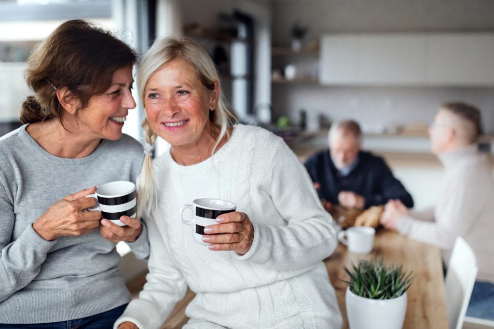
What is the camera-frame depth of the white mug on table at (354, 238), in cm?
199.2
